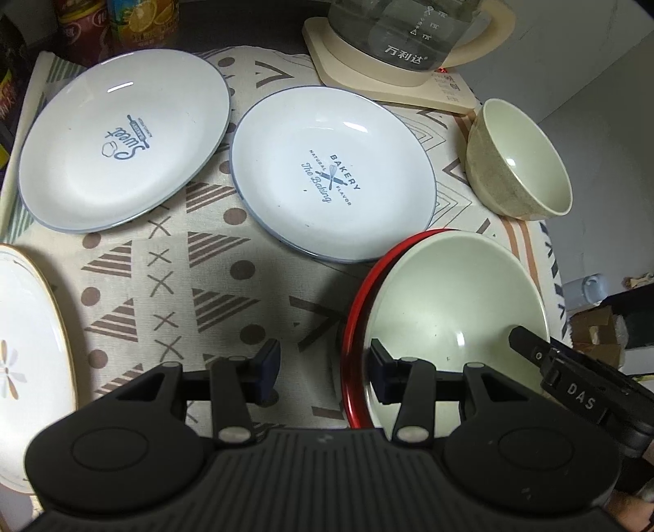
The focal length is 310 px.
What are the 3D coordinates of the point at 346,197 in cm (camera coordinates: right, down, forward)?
(1.9, -6.0, 24.9)

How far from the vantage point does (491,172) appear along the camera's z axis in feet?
0.828

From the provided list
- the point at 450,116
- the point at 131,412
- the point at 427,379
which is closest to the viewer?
the point at 131,412

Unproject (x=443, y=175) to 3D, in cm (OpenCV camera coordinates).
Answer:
(12.6, -10.0, 29.4)

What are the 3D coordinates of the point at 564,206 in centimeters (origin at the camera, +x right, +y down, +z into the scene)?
(26.7, -7.1, 25.5)

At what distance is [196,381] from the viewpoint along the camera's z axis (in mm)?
91

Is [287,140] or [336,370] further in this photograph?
[287,140]

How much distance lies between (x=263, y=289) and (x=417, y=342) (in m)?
0.116

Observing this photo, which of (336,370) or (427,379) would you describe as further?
(336,370)

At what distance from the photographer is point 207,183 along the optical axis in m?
0.224

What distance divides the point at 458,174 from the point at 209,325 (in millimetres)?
290

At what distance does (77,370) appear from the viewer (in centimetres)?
15.9

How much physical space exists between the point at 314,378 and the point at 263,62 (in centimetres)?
30.3

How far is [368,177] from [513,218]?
19.4 cm

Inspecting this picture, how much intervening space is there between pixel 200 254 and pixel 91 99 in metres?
0.203

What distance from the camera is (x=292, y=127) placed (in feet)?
0.803

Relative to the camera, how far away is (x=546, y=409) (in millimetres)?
58

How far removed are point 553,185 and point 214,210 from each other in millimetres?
370

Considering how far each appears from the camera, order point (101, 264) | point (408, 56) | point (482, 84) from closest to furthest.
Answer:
point (101, 264), point (408, 56), point (482, 84)

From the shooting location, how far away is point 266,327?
208 millimetres

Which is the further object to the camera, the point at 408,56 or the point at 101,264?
the point at 408,56

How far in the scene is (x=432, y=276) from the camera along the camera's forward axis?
19.6 cm

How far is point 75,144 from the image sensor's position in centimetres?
19.6
